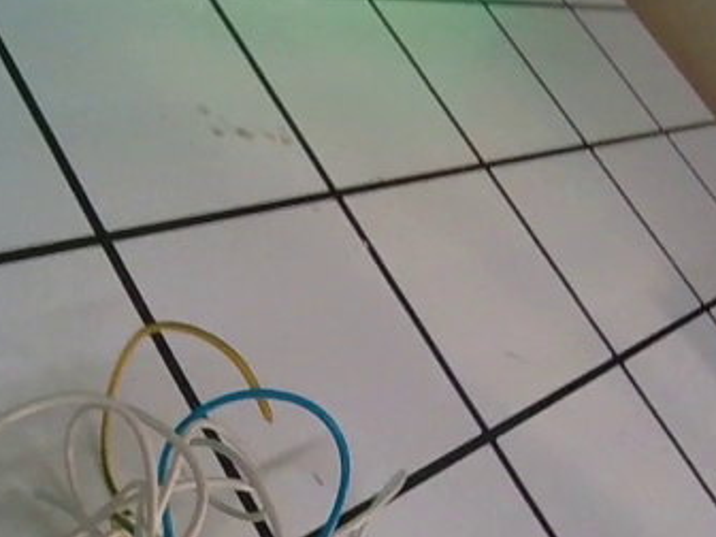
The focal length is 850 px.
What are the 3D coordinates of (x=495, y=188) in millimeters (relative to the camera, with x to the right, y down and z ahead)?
(58, -34, 377)

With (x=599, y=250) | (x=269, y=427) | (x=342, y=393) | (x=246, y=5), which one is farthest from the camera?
(x=599, y=250)

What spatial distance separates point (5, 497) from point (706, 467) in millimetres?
283

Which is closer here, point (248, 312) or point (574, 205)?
point (248, 312)

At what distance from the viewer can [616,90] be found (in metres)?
0.53

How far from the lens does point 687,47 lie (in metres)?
0.67

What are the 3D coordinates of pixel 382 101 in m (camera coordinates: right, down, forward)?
(0.009, -0.069, 0.362)

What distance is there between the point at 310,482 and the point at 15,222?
0.347 ft

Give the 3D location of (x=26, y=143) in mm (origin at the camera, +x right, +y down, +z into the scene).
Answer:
(-94, -36, 233)

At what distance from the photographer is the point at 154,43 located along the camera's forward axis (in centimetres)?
29.3

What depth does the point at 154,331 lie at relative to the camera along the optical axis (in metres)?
0.22

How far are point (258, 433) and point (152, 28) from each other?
15.4 cm

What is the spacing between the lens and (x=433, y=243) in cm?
32.6

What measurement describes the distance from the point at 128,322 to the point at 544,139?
0.887 feet

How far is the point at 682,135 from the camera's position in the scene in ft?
1.80

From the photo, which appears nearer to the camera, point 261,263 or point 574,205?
point 261,263

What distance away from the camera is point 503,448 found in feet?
0.93

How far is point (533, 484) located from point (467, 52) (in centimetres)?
23.3

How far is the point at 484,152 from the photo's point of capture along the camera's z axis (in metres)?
0.39

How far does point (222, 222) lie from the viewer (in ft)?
0.87

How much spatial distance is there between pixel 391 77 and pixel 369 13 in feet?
0.13

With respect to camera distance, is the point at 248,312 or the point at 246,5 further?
the point at 246,5

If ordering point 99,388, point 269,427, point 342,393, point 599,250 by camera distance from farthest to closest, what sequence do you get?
point 599,250
point 342,393
point 269,427
point 99,388
